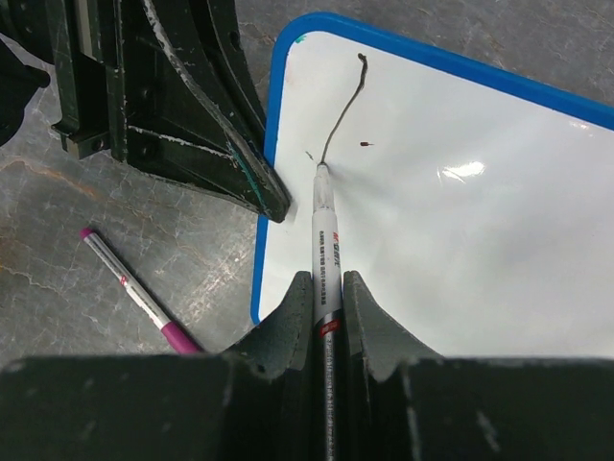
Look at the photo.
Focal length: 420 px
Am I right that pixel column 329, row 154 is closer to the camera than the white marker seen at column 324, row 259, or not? no
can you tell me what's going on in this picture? a black gripper holds a white marker against a blue-edged whiteboard with a dark squiggly line on it, while another gripper touches the board's edge and a second marker lies on the gray surface nearby.
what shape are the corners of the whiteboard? rounded
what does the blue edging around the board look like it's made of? plastic
